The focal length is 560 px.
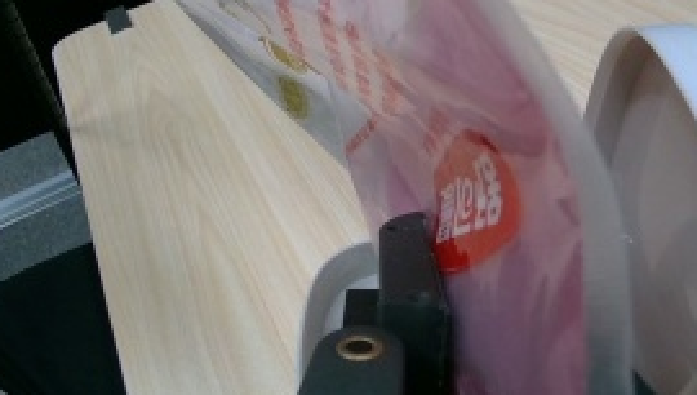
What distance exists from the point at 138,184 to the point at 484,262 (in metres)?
0.349

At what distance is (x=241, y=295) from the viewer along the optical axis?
30.9 cm

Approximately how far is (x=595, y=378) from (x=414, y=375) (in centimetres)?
3.4

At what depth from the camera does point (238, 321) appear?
0.977ft

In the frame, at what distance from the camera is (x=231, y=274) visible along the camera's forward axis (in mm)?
319

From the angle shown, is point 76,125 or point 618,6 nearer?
point 618,6

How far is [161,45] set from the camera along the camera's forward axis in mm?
509

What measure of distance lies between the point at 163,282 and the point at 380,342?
0.274 metres

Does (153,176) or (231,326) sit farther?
(153,176)

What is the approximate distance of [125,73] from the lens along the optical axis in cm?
48.9

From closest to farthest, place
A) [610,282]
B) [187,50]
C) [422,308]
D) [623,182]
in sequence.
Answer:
[610,282]
[422,308]
[623,182]
[187,50]

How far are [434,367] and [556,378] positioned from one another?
0.084 feet

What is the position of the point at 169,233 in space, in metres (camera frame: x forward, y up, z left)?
(0.352, -0.023, 0.109)

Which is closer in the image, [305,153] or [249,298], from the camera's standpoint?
[249,298]

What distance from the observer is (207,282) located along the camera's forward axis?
1.047ft

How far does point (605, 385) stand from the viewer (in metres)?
0.058

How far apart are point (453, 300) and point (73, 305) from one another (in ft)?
1.340

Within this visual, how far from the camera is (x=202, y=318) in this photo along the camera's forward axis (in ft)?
0.997

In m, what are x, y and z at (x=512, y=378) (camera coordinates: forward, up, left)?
(0.074, -0.025, -0.022)

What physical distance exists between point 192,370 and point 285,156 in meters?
0.152

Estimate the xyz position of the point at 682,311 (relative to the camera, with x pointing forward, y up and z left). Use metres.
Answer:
(0.102, -0.022, -0.064)

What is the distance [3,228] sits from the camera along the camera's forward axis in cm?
132.1

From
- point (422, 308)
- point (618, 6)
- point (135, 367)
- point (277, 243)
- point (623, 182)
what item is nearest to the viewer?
point (422, 308)
